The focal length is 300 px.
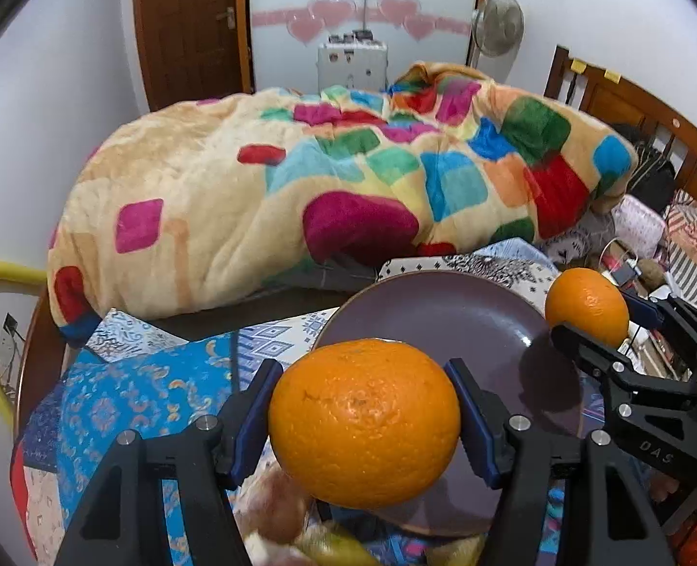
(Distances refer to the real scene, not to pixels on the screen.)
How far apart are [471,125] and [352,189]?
450 millimetres

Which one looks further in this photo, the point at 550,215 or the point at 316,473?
the point at 550,215

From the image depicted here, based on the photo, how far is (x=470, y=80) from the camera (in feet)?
1.99

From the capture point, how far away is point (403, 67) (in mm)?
1533

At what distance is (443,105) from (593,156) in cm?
44.7

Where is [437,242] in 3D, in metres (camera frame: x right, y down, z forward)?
(0.133, -0.061, 0.432)

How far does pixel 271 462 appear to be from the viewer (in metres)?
0.15

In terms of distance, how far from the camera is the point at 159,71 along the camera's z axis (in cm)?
154.2

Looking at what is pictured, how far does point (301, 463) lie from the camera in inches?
3.02

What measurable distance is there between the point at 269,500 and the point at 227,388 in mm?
91

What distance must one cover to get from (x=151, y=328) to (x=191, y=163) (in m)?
0.30

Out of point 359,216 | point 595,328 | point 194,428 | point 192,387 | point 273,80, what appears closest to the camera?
point 194,428

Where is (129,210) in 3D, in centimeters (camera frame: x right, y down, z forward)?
(-34.9, -11.5, 36.8)

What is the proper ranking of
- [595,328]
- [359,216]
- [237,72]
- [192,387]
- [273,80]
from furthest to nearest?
[237,72], [273,80], [359,216], [192,387], [595,328]

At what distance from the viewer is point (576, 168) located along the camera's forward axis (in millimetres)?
401

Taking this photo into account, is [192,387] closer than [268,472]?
No

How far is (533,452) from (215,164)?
509mm

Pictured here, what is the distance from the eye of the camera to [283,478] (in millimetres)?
142

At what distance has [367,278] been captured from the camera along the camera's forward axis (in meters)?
0.44

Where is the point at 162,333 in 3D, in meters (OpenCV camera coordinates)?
(-0.246, 0.065, 0.333)

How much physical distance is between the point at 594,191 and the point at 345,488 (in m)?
0.61

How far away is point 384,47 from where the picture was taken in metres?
1.15

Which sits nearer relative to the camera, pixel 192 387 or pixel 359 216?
pixel 192 387
